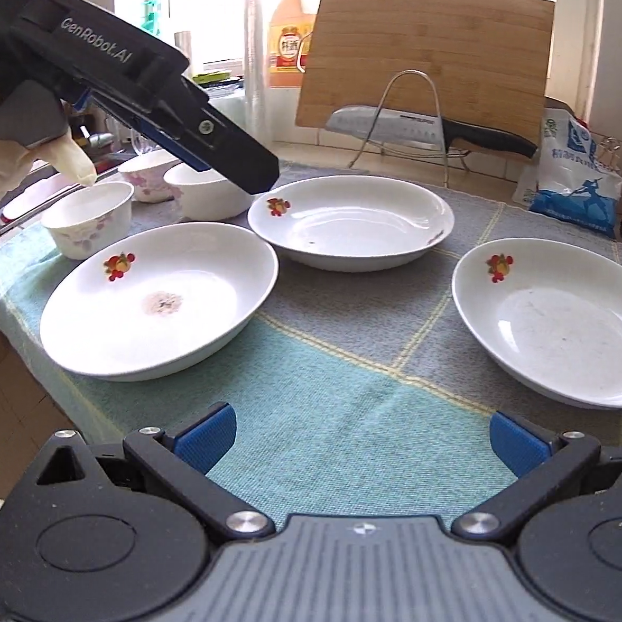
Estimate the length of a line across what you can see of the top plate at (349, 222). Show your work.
Real size ≈ 17.3 cm
Edges: (249, 223), (453, 223)
Apparent size = 453 − 249 = 204 px
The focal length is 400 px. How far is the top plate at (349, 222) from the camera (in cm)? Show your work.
Depth = focal length × real size / apparent size = 400 × 17.3 / 204 = 33.9 cm
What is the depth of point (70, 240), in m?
0.295
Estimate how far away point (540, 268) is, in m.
0.299
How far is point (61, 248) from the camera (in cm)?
30.4
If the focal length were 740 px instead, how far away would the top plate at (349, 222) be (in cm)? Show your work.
Depth = focal length × real size / apparent size = 740 × 17.3 / 204 = 62.8 cm
